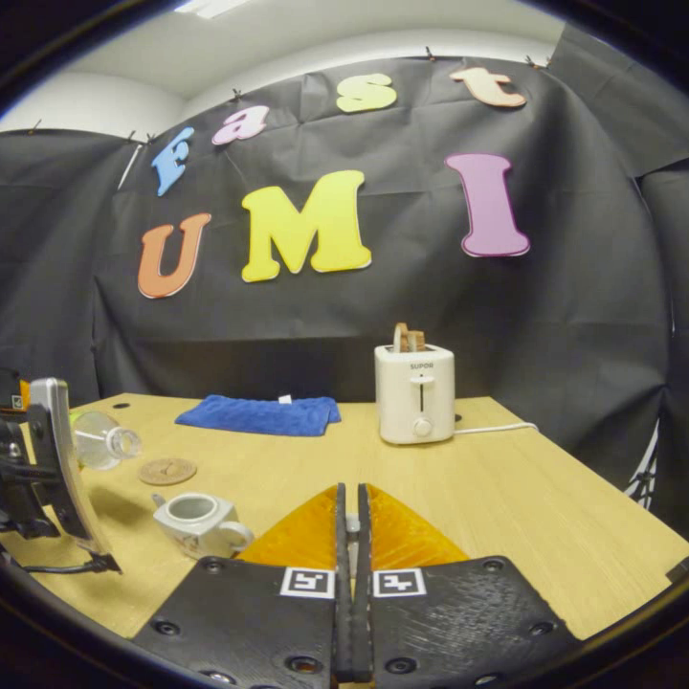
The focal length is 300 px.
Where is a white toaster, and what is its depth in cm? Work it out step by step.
Position in the image: (414, 393)
Edge pixels: (375, 394), (454, 394)
Apparent size = 454 - 375 = 79 px
Physical size ~ 12.6 cm
Depth = focal length * physical size / apparent size = 300 * 12.6 / 79 = 47.8 cm
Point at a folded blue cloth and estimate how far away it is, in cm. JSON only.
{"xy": [259, 414], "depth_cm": 61.4}
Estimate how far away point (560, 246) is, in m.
0.53
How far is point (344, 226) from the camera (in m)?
0.69
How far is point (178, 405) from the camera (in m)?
0.72
